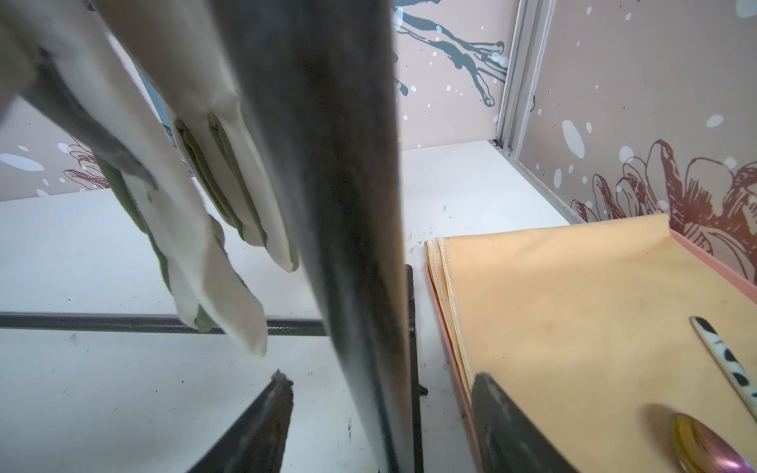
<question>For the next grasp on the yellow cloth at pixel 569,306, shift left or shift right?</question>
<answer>right</answer>
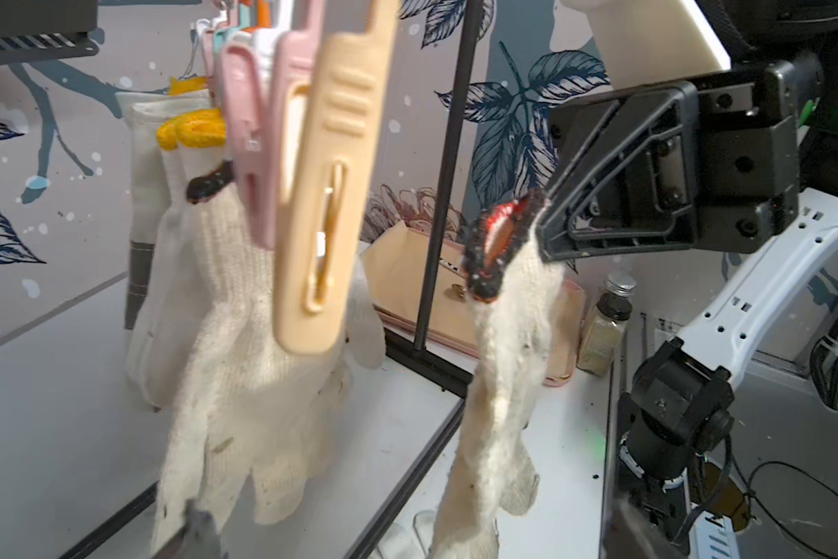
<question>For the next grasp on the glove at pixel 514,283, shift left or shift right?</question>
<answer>right</answer>
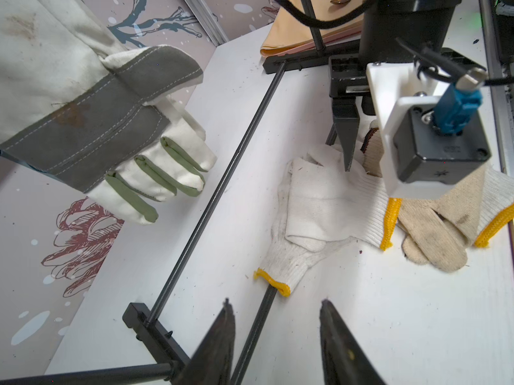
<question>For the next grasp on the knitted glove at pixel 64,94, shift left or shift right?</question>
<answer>left</answer>
